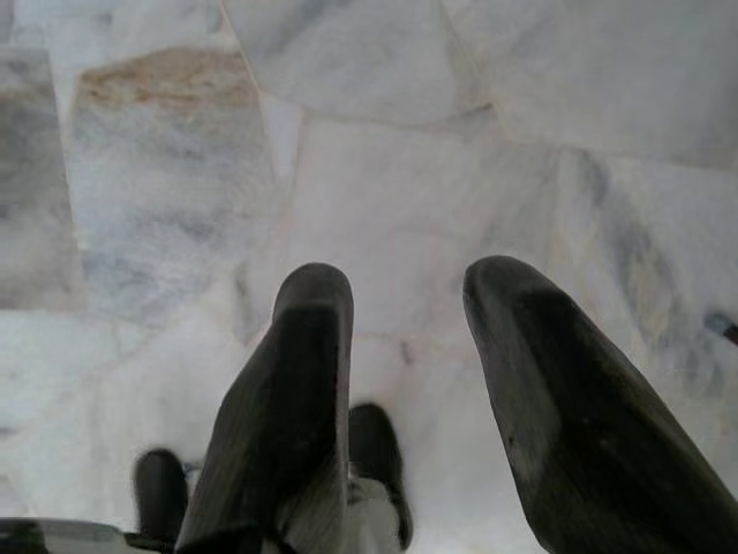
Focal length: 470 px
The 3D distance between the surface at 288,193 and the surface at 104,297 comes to 0.309m.
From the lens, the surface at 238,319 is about 0.661m away.
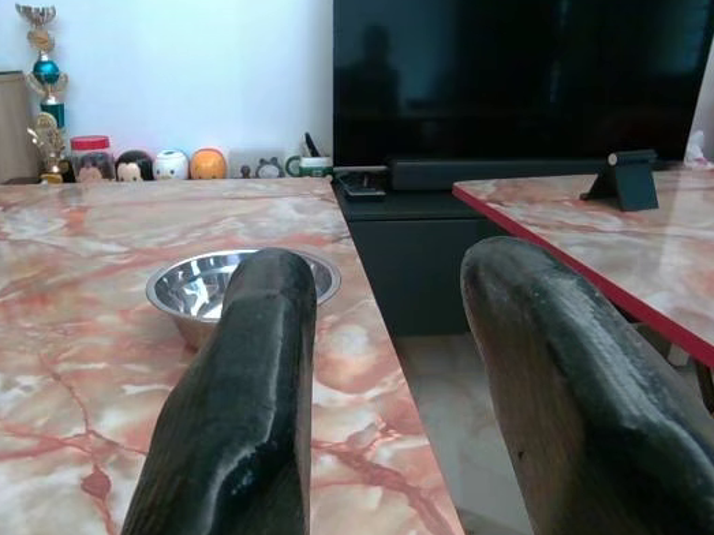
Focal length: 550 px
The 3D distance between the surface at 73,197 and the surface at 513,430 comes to 0.912m.
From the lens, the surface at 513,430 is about 0.087m away.
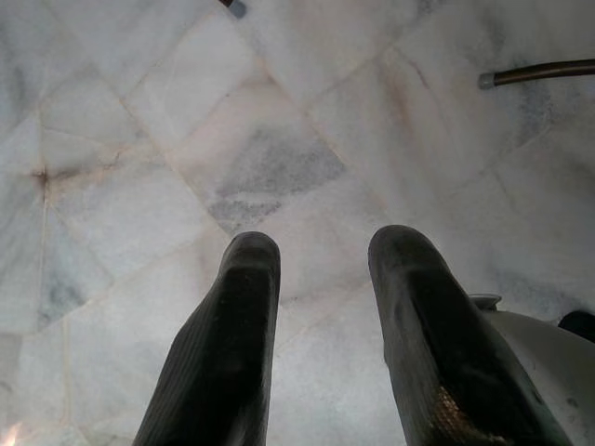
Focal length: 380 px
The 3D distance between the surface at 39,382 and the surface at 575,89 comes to 1.123m.
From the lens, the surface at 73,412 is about 0.741m away.
